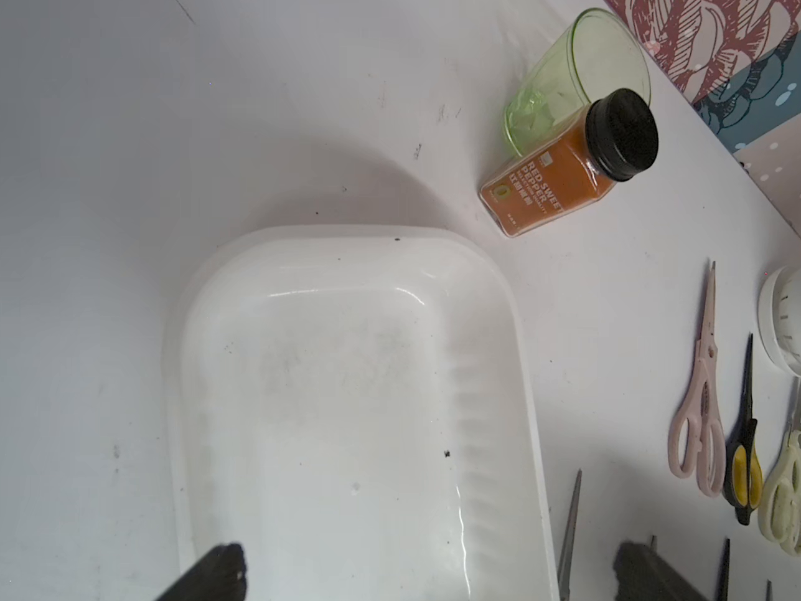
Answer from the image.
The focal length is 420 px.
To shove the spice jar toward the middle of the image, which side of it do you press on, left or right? Right
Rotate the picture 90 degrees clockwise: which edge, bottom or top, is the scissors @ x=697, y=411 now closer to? Bottom
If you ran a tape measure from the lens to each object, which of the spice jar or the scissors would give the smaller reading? The spice jar
